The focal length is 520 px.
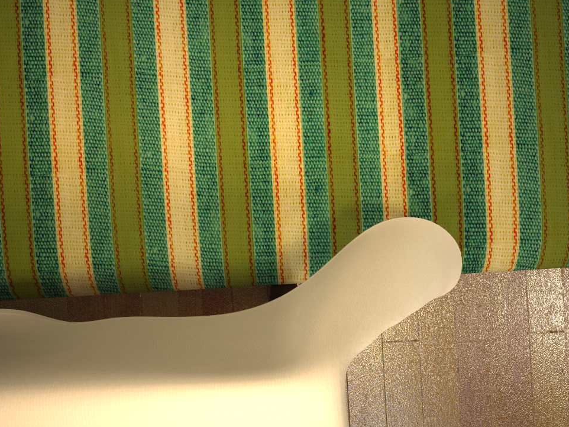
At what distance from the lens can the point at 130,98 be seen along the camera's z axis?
0.92 meters

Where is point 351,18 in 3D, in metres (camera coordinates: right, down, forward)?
(0.12, -0.34, 0.93)

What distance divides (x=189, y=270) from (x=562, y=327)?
93 cm

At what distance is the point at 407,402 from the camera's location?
4.18 ft

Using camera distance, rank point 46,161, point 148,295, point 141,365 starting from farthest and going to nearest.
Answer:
point 148,295 > point 46,161 > point 141,365

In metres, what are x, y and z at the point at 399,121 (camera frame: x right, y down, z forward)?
(0.20, -0.16, 0.93)

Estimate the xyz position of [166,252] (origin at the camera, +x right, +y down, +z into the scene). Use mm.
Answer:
(-209, 69, 928)

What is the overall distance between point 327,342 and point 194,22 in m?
0.63

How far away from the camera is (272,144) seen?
92 cm

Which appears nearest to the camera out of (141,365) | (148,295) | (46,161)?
(141,365)

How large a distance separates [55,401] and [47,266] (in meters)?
0.47

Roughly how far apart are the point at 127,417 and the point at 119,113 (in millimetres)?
572

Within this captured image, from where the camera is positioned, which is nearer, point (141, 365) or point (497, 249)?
point (141, 365)

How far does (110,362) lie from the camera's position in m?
0.56

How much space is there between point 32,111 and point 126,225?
260 mm

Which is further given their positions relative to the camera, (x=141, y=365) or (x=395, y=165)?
(x=395, y=165)

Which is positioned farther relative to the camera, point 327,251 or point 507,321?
point 507,321

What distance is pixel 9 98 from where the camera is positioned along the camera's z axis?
919 mm

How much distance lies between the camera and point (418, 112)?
3.04ft

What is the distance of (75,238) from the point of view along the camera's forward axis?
923mm

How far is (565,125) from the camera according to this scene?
3.05 feet

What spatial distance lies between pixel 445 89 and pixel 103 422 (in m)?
0.75

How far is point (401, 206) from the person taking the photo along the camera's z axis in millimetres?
929
